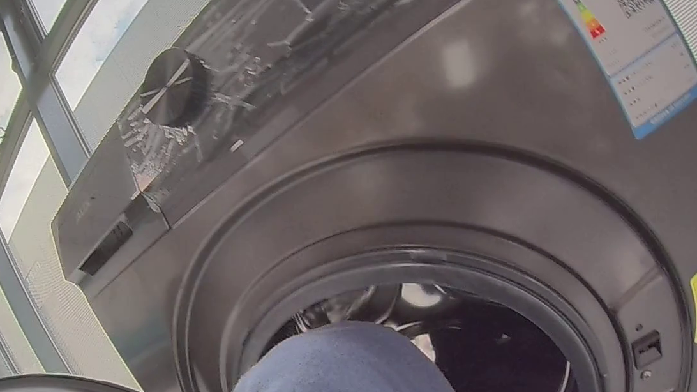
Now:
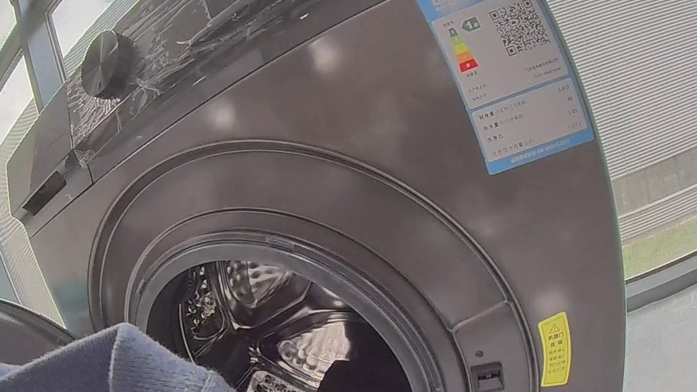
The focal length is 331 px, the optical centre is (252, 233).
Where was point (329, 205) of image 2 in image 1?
[479, 203]
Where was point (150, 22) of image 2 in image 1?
[222, 31]
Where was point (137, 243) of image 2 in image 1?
[234, 287]
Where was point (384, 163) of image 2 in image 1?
[536, 146]
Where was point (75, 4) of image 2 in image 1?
[71, 66]
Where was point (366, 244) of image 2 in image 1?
[523, 238]
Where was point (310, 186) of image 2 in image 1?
[455, 185]
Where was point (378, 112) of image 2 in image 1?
[522, 92]
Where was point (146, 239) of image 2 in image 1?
[246, 281]
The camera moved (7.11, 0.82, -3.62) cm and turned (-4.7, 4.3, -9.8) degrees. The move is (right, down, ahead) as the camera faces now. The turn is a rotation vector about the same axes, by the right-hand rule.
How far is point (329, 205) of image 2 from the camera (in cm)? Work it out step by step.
In image 1: (479, 203)
Lens distortion: too large to triangulate
Depth by eye ≈ 21.4 cm
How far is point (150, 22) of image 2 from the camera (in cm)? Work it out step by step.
In image 1: (222, 31)
Lens distortion: too large to triangulate
Depth by eye ≈ 22.9 cm
